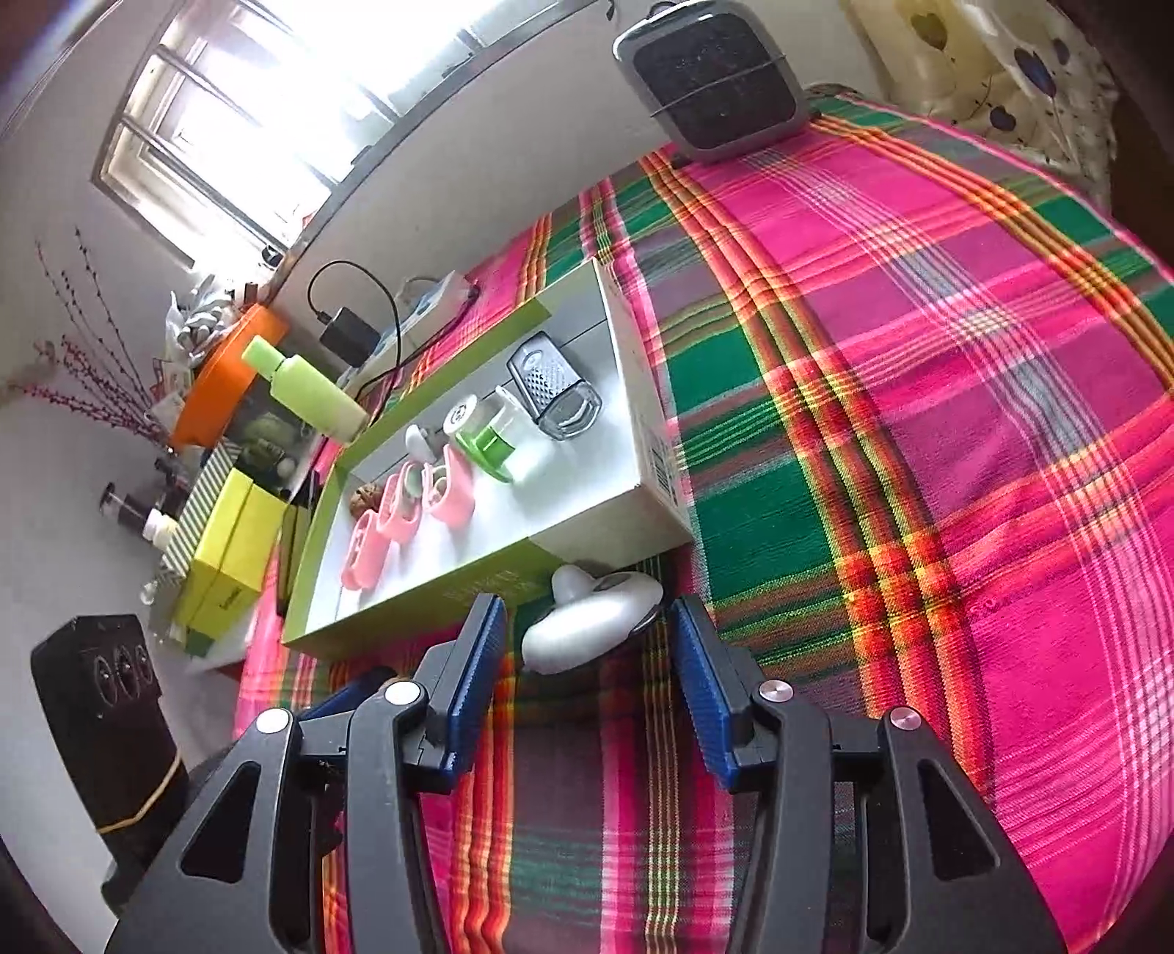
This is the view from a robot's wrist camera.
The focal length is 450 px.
Q: What would the coordinates of the small grater be in the camera's reference frame (x right, y down, z forward), in meters?
A: -0.008, -0.035, 0.182
